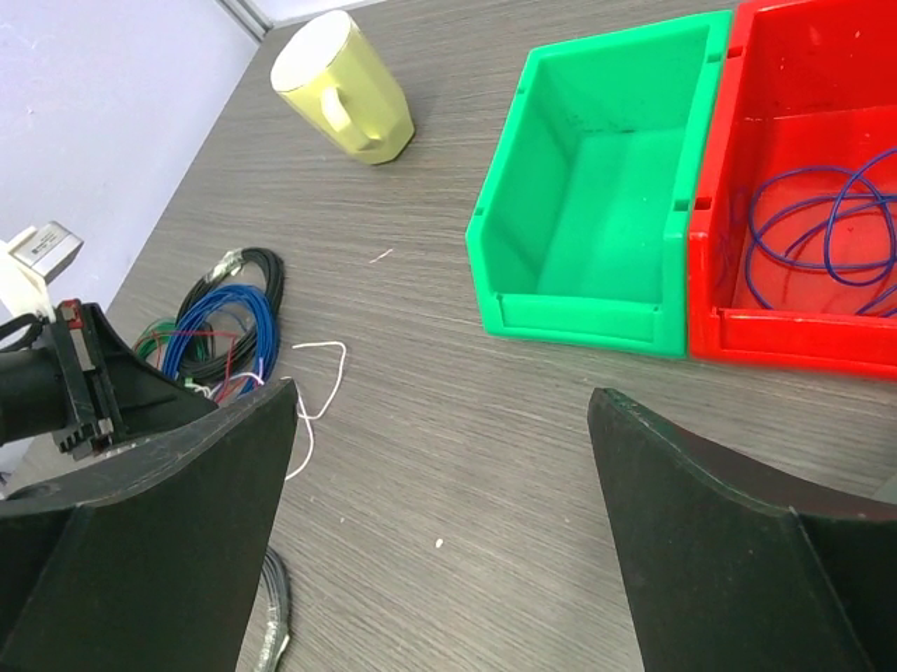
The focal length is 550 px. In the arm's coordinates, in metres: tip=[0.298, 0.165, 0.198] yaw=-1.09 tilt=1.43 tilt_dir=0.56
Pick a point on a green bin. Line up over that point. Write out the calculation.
Green bin: at (578, 231)
Going straight down, the gripper lands at: (620, 522)
Offset right in the picture ≈ 0.003 m
Offset up in the picture ≈ 0.187 m
Picture right, in the arm's axes = (cos(yaw), sin(yaw)) = (cos(-1.09), sin(-1.09)) = (0.462, -0.887)
Picture up, in the arm's axes = (-sin(yaw), cos(yaw)) = (0.887, 0.462)
Move = offset right * picture right + offset up * picture up = 0.003 * (0.462, -0.887) + 0.187 * (0.887, 0.462) = (0.167, 0.084) m
Target = tip + move = (0.298, 0.165) + (0.167, 0.084) = (0.465, 0.249) m
Length of the move = sqrt(0.167^2 + 0.084^2) = 0.187 m
Lined up already (within 0.02 m)? 0.187 >= 0.02, so no
